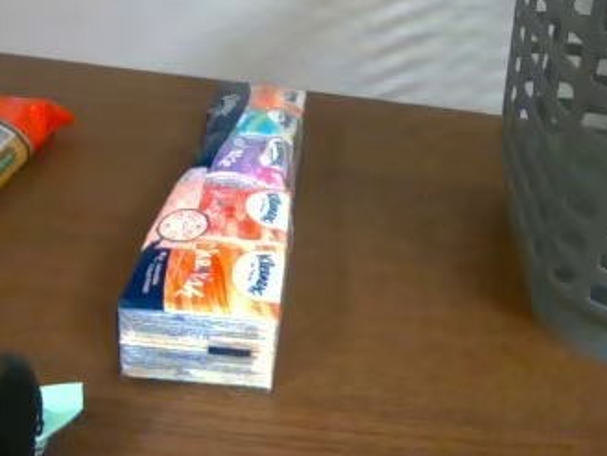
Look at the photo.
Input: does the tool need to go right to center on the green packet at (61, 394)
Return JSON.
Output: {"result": false}
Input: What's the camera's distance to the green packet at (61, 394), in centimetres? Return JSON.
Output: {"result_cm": 24.1}
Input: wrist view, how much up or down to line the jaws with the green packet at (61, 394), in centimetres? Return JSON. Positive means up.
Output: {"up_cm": -11.4}
